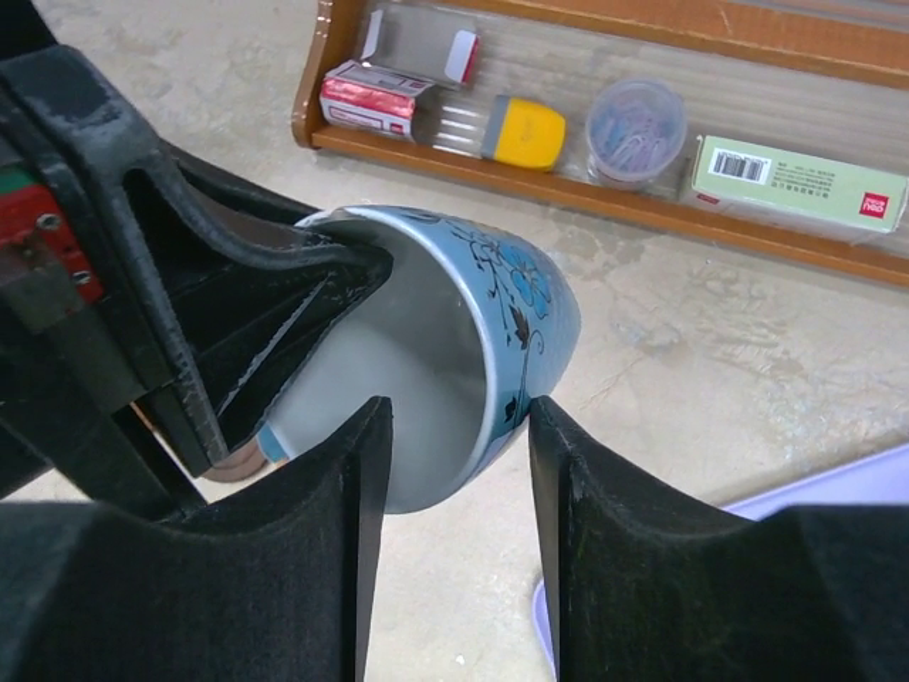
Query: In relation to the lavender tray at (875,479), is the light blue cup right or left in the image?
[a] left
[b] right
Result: a
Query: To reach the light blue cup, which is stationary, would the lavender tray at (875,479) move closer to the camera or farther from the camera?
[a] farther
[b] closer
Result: b
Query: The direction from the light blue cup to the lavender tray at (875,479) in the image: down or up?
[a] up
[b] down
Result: b
